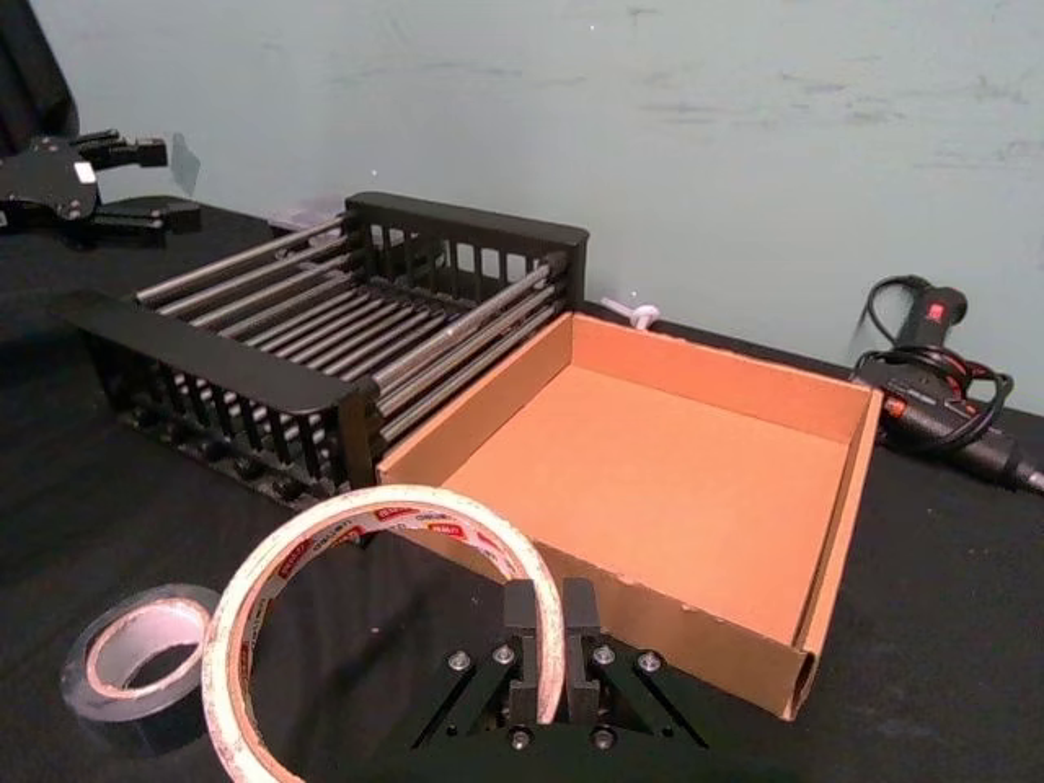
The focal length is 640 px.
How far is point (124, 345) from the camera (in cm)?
31.3
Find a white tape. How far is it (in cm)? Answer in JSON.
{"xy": [353, 514], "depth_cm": 19.4}
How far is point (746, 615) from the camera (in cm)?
27.8
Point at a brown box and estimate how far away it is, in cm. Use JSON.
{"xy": [682, 473], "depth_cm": 35.9}
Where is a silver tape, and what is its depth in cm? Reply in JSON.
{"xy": [147, 718], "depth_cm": 21.8}
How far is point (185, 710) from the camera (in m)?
0.226
